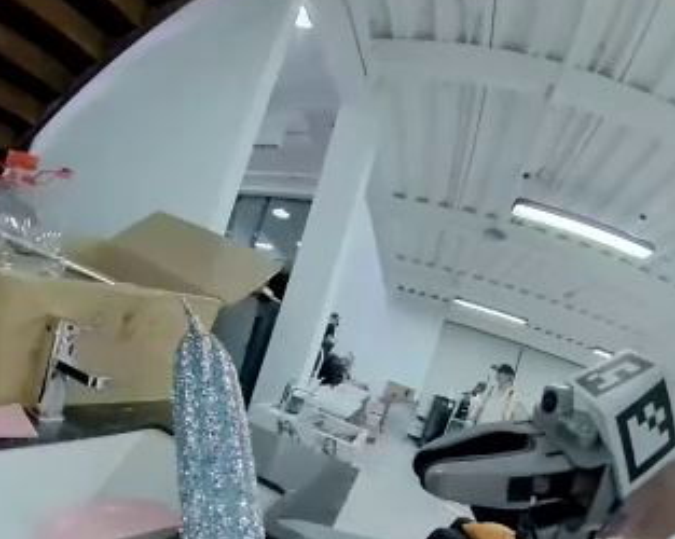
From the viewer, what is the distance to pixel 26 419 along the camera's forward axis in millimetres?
287

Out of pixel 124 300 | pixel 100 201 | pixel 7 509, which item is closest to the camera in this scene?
pixel 7 509

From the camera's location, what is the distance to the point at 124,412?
0.494 m

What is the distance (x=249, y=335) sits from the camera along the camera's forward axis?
1691 mm

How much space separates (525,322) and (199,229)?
4706mm

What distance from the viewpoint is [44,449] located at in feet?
0.883

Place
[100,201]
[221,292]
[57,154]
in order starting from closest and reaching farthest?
[221,292]
[100,201]
[57,154]

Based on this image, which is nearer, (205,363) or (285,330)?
(205,363)

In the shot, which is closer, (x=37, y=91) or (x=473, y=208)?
(x=37, y=91)

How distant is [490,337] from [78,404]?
16.340 feet

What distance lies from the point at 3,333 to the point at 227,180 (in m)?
0.958

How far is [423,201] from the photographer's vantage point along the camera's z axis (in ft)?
11.792

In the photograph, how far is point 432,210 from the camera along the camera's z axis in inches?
144.85

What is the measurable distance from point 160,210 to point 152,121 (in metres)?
0.508

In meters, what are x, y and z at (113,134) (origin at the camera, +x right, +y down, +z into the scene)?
(-1.055, -0.757, 1.396)

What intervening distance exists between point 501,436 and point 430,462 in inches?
2.78

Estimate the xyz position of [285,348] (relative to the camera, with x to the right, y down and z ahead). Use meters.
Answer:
(-0.278, 0.438, 1.793)

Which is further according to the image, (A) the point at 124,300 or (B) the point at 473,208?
(B) the point at 473,208

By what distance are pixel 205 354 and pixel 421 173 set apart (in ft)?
10.876

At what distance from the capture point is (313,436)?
112.7cm

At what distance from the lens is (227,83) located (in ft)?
4.238

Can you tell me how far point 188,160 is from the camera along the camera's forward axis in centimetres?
121.5

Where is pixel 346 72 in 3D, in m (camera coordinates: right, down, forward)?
(0.104, -1.154, 1.927)
